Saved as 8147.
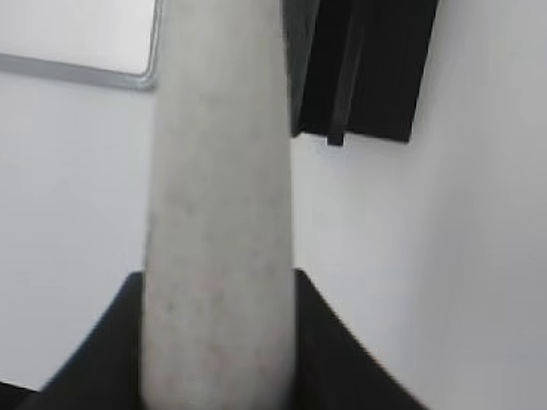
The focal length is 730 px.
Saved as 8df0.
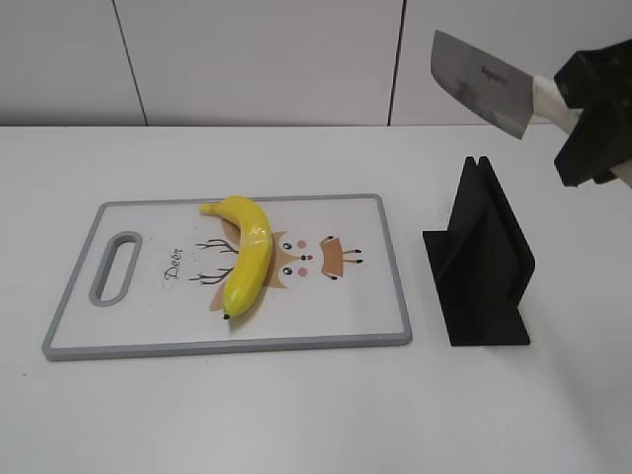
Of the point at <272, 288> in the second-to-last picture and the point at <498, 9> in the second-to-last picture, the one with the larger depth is the point at <498, 9> in the second-to-last picture.
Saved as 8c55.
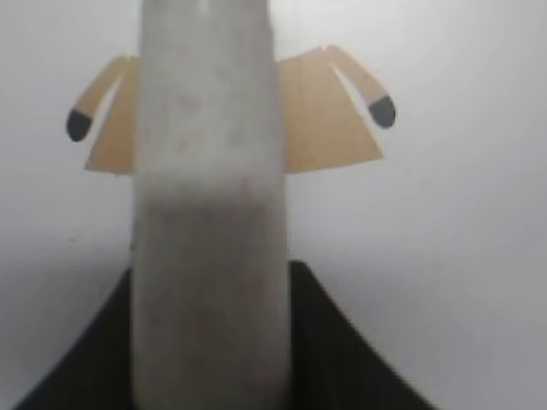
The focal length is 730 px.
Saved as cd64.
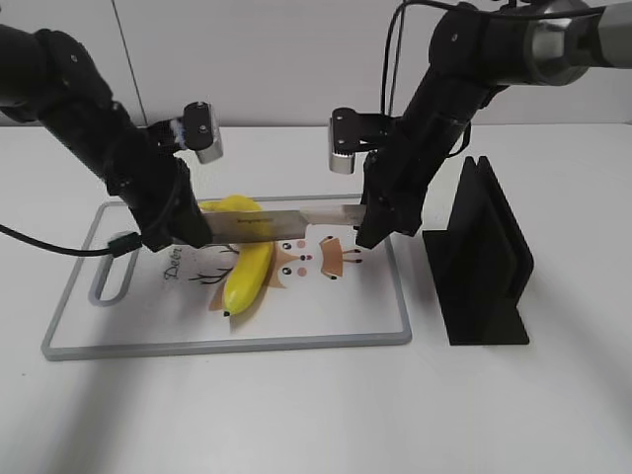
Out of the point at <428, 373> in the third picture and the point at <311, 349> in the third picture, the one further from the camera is the point at <428, 373> in the third picture.
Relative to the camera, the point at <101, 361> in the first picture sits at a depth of 88 millimetres.
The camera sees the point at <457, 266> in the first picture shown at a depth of 349 millimetres.
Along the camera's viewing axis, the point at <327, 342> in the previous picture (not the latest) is 94 millimetres out.
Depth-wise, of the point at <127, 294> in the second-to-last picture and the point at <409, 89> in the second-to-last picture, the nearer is the point at <127, 294> in the second-to-last picture.
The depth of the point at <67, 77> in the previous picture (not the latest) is 149 millimetres.
